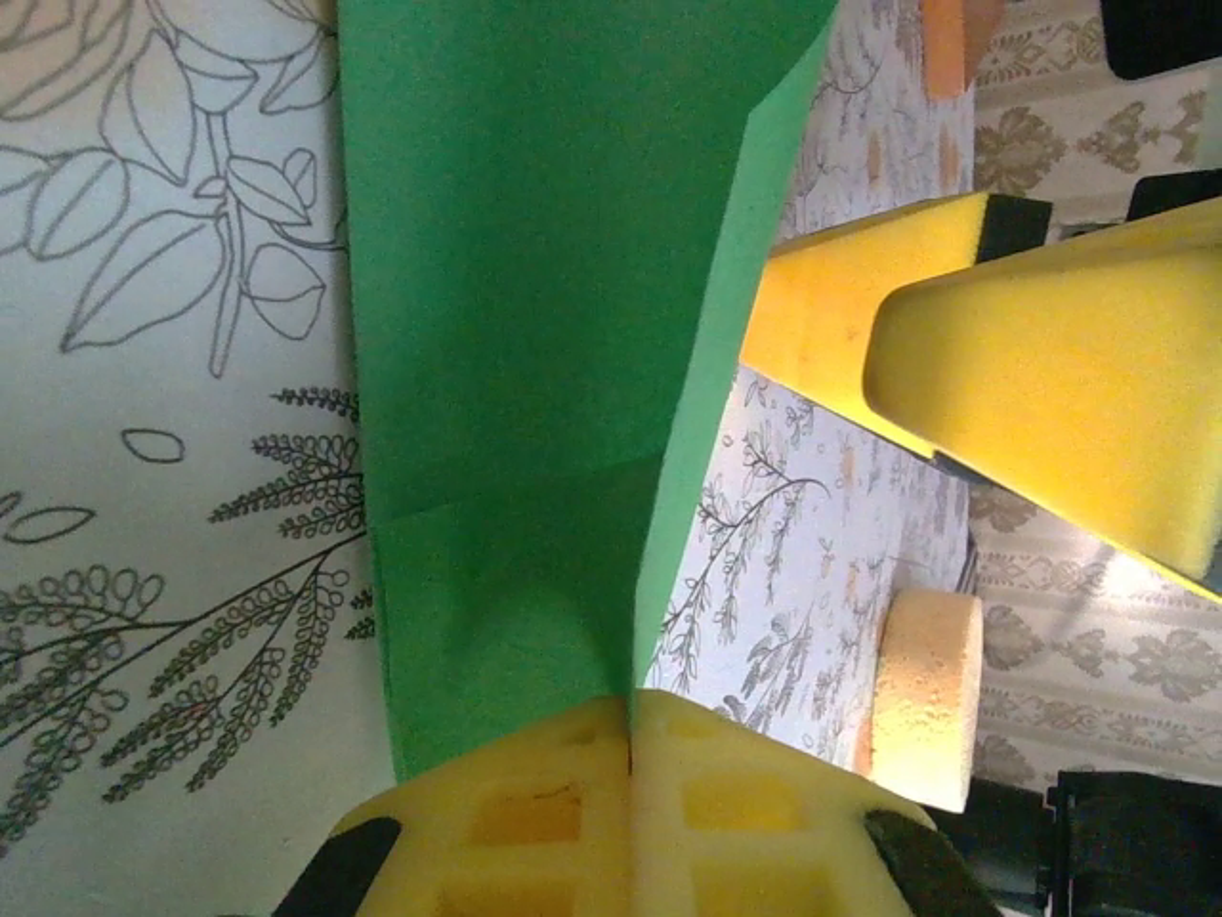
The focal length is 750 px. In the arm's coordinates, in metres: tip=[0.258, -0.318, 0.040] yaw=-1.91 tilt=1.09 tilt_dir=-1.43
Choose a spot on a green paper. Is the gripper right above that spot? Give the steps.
Green paper: pixel (569, 167)
Where the gripper would land: (480, 699)
Error right in the image ≈ -0.016 m (as if seen from straight overhead; perspective puts the point's pixel right of the landing spot)
Error up in the image ≈ 0.066 m
Image right, in the arm's axes = (cos(yaw), sin(yaw)) = (cos(-1.91), sin(-1.91)) = (-0.333, -0.943)
Image up, in the arm's axes = (-sin(yaw), cos(yaw)) = (0.943, -0.333)
Move = error right · image right + error up · image up = -0.016 · (-0.333, -0.943) + 0.066 · (0.943, -0.333) = (0.068, -0.007) m
New position = tip + move = (0.258, -0.318) + (0.068, -0.007) = (0.326, -0.325) m
Length of the move = √(0.068² + (-0.007)²) = 0.068 m
Lined up (within 0.02 m)? 0.068 ≥ 0.02, so no
